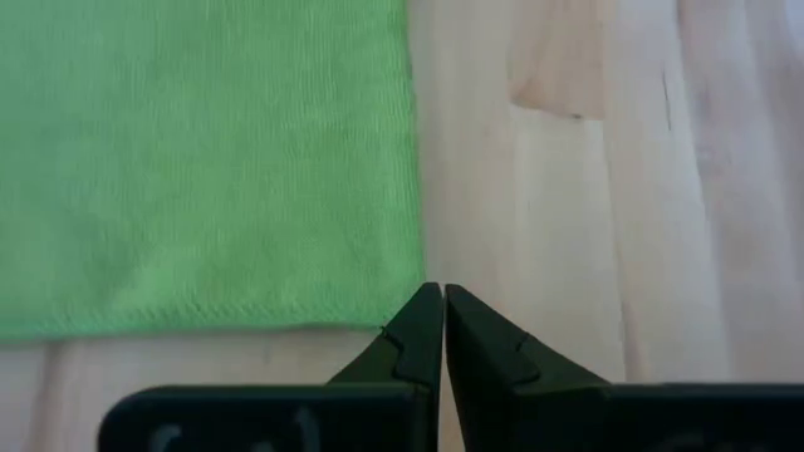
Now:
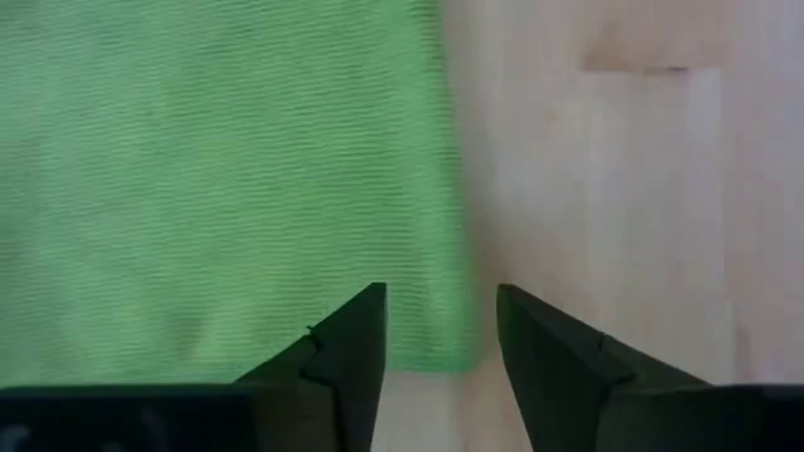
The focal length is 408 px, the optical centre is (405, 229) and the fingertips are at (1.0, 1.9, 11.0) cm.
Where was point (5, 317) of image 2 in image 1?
out of view
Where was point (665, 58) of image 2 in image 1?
[569, 106]
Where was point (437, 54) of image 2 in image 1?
[409, 64]
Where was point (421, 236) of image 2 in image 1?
[381, 208]
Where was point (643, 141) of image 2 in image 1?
[554, 163]
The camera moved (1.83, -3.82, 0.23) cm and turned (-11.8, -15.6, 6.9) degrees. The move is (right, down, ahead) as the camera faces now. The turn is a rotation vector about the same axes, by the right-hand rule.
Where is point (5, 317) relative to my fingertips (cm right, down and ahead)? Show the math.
In image 1: out of view, so can't triangulate
Estimated depth: about 14.3 cm
Right of the camera: about -14.2 cm
Down from the camera: about 3.1 cm
Offset = (right, down, depth) - fingertips = (-14.2, 3.1, 14.3) - (1.0, 1.9, 11.0) = (-15.2, 1.2, 3.3) cm
Would closing now pinch that exact spot? no
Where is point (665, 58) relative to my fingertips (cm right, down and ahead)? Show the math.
In image 1: (569, 106)
Lens distortion: small
Without the rotation = (569, 106) rotated by (11.8, 15.6, -6.9) degrees = (718, -59)
Parallax in y = -59 - 58 = -117 px
Pixels from centre = -59 - 229 = -288 px
Depth = (focal length * move down - pixels from centre * move ahead) / parallax = (408 * (-3.82) - (-288) * 0.23) / (-117) = (-1558.56 - (-66.24)) / (-117) = -1492.32 / (-117) = 12.8 cm
Right of the camera = (x - centre x) * depth / focal length = (665 - 405) * 12.8 / 408 = 8.2 cm
Down from the camera = (y - centre y) * depth / focal length = (58 - 229) * 12.8 / 408 = -5.4 cm
Offset = (right, down, depth) - fingertips = (8.2, -5.4, 12.8) - (1.0, 1.9, 11.0) = (7.2, -7.3, 1.8) cm
Would closing now pinch that exact spot? no
